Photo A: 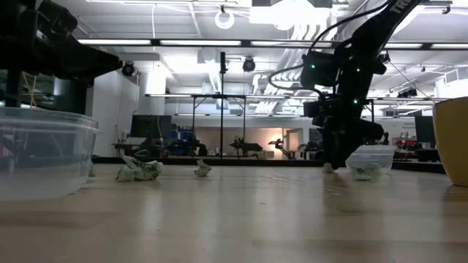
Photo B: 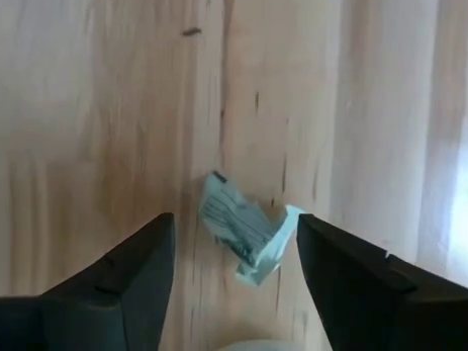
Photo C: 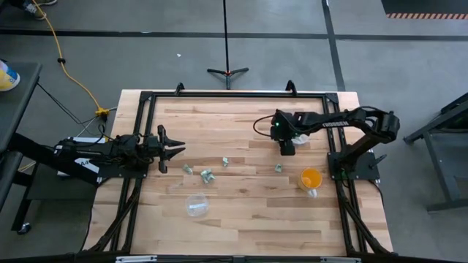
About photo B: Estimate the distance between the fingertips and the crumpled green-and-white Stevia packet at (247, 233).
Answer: roughly 10 mm
